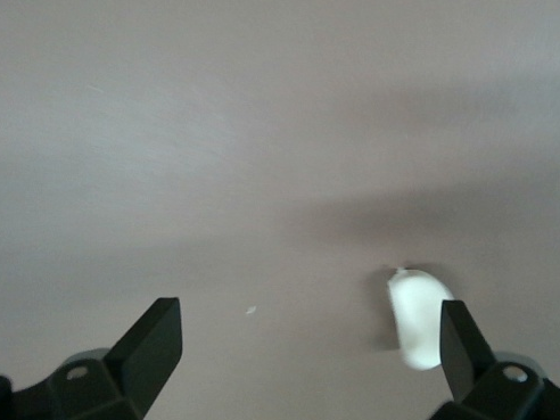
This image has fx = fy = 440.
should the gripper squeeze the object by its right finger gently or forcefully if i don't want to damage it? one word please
gently
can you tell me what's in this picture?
two black gripper fingers reach in from the bottom over a plain greyish surface, with a smooth, rounded white object beside the right one and a tiny pale speck between them.
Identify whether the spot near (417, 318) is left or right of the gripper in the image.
right
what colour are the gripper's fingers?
the gripper's fingers are black.
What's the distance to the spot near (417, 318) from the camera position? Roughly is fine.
306 millimeters
